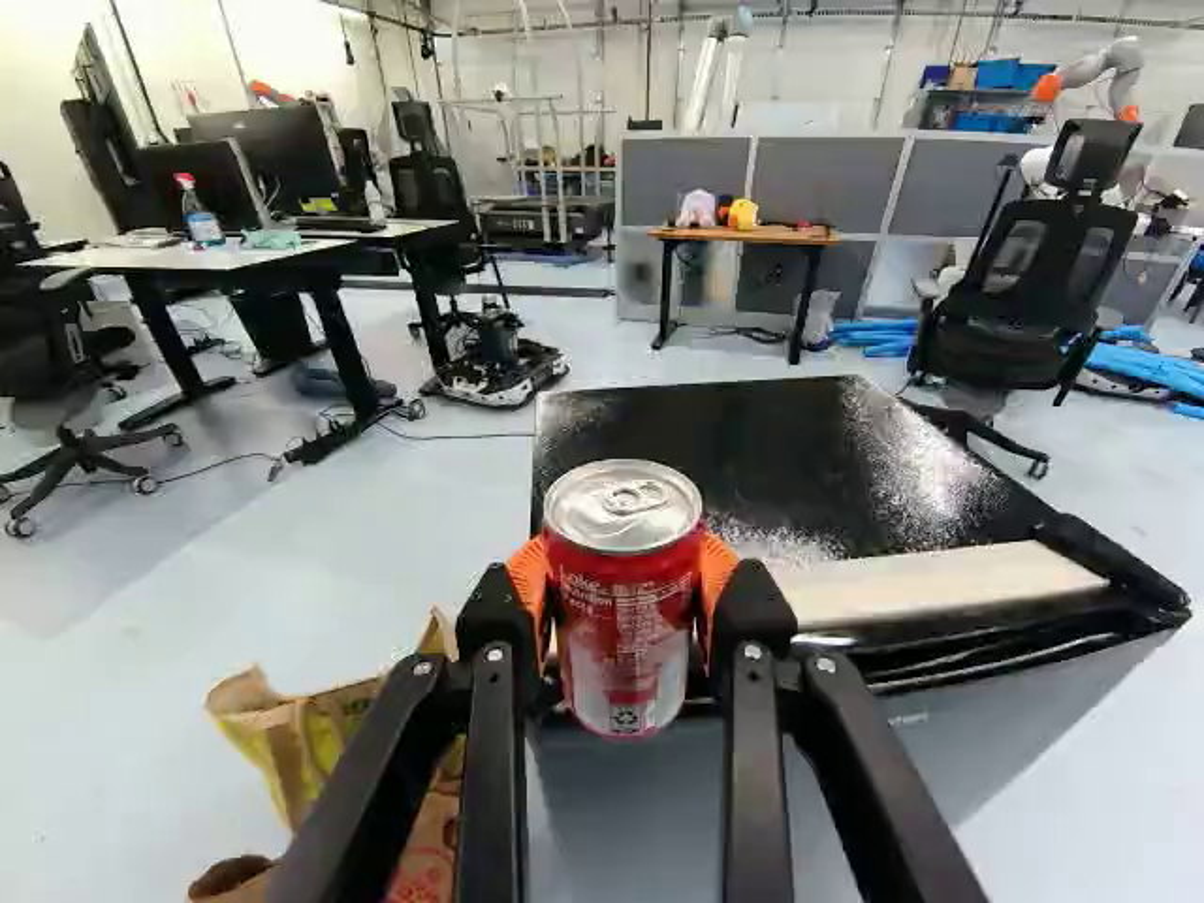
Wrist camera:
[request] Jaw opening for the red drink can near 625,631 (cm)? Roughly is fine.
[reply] Roughly 5cm.
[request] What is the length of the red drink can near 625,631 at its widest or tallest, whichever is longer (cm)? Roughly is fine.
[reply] Roughly 12cm.
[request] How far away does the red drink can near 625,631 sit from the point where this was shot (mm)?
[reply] Roughly 162mm.
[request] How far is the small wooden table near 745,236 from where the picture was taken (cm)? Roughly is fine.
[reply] Roughly 243cm.
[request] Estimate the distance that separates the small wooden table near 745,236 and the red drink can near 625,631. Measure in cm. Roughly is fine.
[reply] Roughly 271cm.
